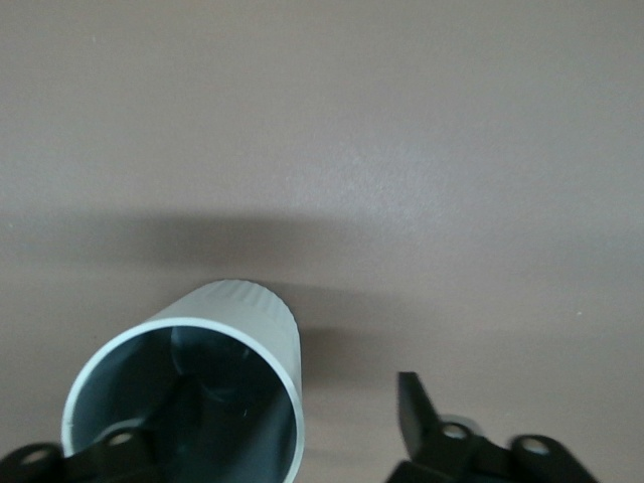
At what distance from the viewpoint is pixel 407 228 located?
22.1 centimetres

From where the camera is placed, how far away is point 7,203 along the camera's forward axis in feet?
0.692

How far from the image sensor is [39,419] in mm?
221

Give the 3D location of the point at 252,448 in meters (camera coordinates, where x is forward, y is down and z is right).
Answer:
(0.176, 0.094, -0.033)

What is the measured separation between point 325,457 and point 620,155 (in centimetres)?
24.7

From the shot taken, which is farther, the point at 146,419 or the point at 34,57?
the point at 34,57

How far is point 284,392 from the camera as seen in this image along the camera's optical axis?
8.20 inches

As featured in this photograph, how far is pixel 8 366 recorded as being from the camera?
0.218 m

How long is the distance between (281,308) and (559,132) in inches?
7.31

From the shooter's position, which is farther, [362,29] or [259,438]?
[362,29]

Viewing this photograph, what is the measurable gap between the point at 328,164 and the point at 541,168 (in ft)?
0.402

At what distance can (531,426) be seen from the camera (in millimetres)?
234

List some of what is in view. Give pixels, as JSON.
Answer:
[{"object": "cup", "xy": [202, 373]}]

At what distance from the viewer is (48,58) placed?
0.675 ft

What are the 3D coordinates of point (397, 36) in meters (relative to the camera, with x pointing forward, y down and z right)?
(0.212, -0.113, 0.040)

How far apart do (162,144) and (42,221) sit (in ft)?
0.259

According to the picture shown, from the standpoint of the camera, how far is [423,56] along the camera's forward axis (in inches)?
8.42

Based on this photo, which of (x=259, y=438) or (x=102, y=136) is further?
(x=102, y=136)
